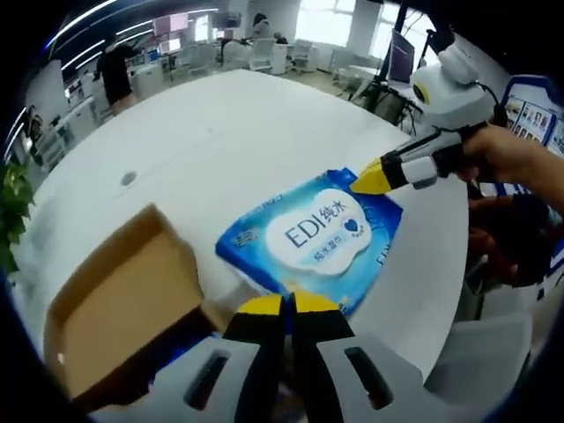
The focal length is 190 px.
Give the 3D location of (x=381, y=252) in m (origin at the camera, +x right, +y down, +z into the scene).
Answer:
(0.092, 0.042, 0.166)

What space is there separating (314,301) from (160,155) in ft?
1.278

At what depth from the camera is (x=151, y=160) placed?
11.76 inches

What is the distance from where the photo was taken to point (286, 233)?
0.487 ft

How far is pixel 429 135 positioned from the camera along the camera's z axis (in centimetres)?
14.6

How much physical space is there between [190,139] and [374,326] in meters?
0.462

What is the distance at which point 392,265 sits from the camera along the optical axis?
22.2 cm

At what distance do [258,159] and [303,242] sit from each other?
0.706 feet

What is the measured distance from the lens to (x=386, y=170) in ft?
0.518

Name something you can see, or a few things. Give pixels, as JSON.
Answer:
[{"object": "open cardboard shoe box", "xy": [124, 308]}]

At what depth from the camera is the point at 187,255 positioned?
10.6cm

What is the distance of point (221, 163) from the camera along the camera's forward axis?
305 millimetres

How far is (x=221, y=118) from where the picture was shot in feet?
1.333

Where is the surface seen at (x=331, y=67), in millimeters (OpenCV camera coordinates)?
(1032, -3431, 3441)

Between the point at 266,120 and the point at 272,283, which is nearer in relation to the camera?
the point at 272,283

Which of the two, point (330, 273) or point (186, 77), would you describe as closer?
point (330, 273)

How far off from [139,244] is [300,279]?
0.690 feet

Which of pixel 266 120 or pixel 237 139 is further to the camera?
pixel 266 120
